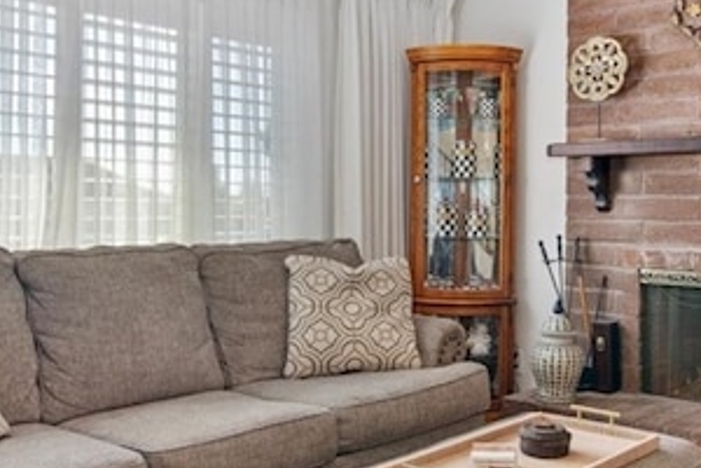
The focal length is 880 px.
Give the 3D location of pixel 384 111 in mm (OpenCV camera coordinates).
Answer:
(177, -618, 4450)

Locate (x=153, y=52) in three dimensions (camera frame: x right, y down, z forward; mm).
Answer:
(-787, -726, 3620)

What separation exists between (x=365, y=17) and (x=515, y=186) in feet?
3.66

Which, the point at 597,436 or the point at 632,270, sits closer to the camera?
the point at 597,436

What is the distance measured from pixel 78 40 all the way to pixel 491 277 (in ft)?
7.10

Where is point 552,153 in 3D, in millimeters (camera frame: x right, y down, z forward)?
(939, -373, 4019)

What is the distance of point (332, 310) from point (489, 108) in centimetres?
156

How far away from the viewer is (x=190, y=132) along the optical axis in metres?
3.75

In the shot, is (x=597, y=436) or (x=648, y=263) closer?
(x=597, y=436)

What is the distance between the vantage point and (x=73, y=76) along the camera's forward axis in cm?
337

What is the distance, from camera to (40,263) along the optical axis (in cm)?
290

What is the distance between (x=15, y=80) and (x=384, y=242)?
76.0 inches

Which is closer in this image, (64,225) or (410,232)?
(64,225)

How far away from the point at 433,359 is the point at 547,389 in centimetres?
65

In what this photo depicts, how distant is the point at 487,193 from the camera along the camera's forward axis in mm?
4363

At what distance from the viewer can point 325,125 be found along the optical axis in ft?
14.1

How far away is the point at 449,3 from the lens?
4.73m

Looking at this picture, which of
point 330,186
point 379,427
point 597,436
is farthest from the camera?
point 330,186

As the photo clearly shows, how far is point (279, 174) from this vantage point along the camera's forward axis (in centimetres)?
410

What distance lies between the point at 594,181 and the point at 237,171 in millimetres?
1611

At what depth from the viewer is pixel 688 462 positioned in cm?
217

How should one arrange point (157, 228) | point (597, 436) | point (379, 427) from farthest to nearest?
point (157, 228), point (379, 427), point (597, 436)

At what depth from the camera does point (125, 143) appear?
3535mm
